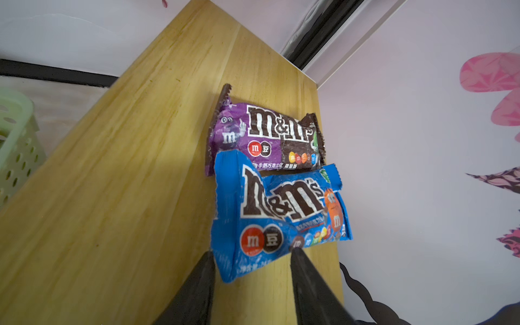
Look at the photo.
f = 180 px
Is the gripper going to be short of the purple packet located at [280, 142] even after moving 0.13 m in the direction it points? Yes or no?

No.

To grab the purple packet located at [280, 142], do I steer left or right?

Right.

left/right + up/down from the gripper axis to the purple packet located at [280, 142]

Right: 0.025 m, up: 0.029 m.

